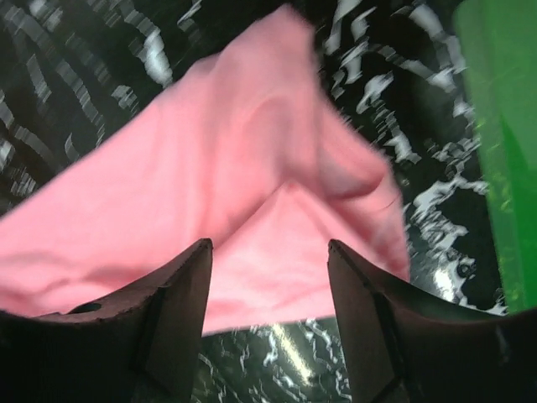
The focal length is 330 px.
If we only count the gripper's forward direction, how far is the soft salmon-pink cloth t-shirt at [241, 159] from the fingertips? 3.3 inches
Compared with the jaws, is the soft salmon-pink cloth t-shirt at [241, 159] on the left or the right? left
